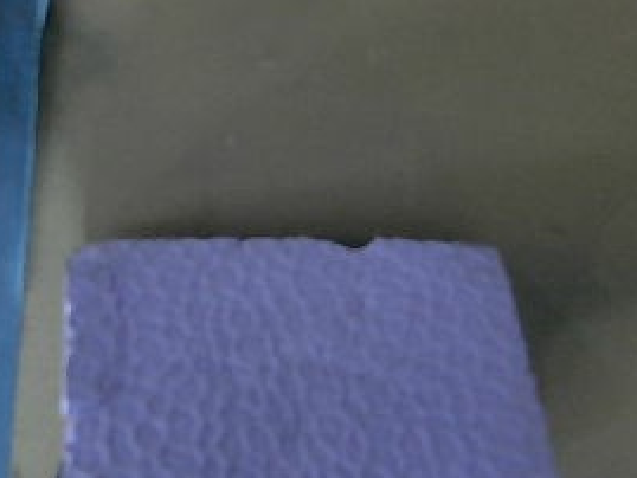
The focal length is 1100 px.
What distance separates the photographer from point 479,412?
0.134 metres

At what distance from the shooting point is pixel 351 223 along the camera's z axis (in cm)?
16.0

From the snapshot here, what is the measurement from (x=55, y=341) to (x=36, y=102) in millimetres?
44

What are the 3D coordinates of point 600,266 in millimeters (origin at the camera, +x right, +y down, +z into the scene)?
(42, 4, 169)

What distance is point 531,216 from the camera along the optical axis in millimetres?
162

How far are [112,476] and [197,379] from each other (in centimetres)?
1.6

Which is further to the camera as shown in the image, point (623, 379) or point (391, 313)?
point (623, 379)

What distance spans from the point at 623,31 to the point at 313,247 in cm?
4.9

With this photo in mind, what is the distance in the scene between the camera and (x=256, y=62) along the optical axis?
5.57 inches

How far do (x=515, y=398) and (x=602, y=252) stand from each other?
0.040 metres

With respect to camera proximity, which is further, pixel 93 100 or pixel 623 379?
pixel 623 379

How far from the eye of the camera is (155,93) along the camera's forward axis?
0.469 feet

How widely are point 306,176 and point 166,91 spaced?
0.078ft

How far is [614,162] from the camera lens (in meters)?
0.157

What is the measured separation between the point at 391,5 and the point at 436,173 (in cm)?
2.8

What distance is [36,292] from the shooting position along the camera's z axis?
0.164 meters

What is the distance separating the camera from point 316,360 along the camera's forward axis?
0.135 m

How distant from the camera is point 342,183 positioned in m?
0.155

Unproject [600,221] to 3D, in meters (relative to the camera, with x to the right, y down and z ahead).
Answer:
(0.040, -0.003, 0.164)

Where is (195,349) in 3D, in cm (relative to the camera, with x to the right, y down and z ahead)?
(-1.5, 1.3, 13.4)

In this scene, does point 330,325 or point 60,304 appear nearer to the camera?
point 330,325
